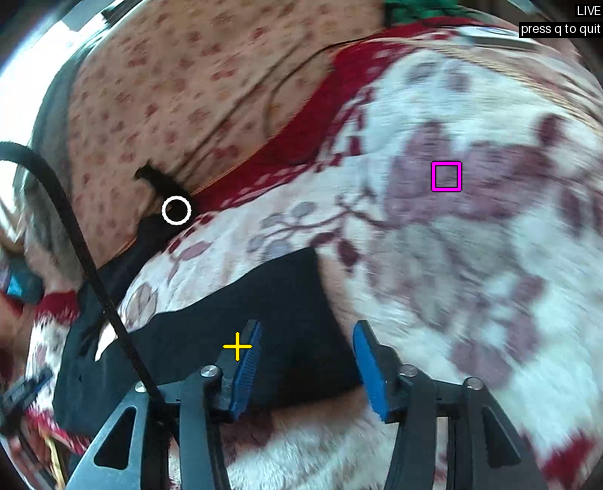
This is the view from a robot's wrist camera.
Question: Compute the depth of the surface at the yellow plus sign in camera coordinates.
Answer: I'd estimate 3.7 inches.

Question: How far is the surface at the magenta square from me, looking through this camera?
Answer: Maybe 4.6 inches.

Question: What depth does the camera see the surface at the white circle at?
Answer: About 12.4 inches.

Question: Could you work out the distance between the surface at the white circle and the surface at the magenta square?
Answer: Looks like 13.8 inches.

